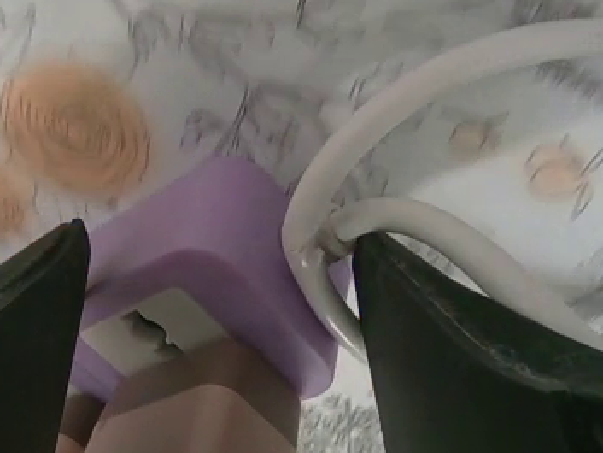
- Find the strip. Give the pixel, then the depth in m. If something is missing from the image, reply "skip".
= (222,243), 0.129m
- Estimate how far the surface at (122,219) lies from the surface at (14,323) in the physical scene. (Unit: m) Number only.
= 0.060
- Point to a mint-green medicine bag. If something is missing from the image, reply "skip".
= skip
